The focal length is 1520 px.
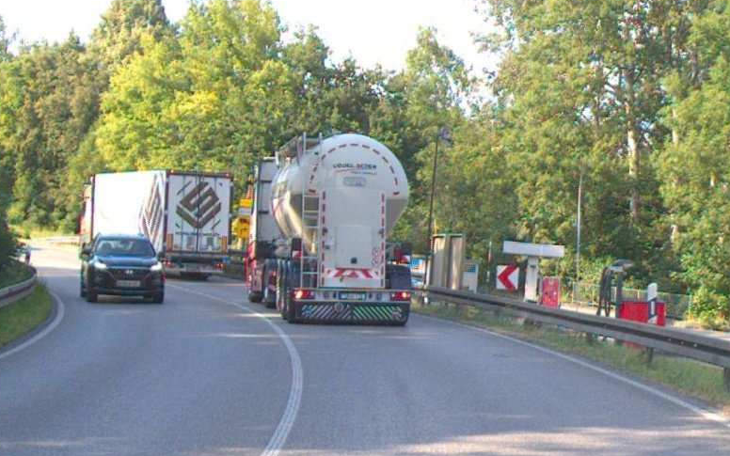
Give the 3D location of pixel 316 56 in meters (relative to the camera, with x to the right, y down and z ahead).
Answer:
(-2.44, -8.35, 78.70)

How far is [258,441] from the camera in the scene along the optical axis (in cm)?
1260

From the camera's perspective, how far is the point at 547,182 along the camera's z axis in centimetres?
6819

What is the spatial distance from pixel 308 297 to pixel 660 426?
1733cm

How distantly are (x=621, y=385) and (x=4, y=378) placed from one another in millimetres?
7440

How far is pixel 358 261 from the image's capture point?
3095 cm

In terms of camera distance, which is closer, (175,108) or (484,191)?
(484,191)

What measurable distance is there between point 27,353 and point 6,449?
37.1ft

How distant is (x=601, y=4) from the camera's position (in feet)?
231

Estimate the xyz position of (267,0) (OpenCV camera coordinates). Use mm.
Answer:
(-5014, -11387, 81044)

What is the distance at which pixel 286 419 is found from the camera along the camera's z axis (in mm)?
14324

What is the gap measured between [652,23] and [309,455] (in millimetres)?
61455

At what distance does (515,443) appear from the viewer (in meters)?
12.5

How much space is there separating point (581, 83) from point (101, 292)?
34178mm

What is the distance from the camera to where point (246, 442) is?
41.2ft

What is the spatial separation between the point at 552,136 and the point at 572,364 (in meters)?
50.2

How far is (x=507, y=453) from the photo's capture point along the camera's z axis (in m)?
11.8

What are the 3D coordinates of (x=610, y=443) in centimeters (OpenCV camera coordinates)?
(204, 172, 1253)

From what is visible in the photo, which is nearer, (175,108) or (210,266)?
(210,266)

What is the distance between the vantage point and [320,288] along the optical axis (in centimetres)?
3094
